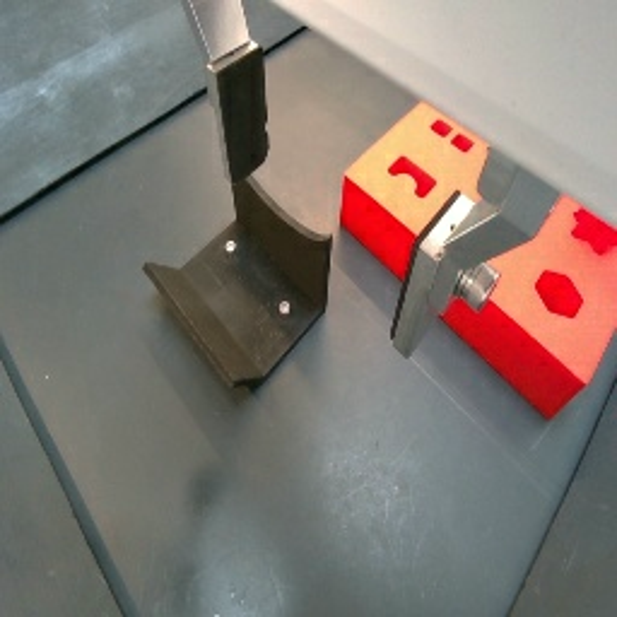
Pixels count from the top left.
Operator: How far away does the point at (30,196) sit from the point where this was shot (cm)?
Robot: 39.1
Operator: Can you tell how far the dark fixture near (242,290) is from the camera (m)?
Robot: 0.343
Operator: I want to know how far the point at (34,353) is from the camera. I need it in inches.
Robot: 12.7
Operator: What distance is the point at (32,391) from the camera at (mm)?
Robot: 307
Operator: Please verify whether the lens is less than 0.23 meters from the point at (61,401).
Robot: No
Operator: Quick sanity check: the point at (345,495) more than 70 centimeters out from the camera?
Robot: No
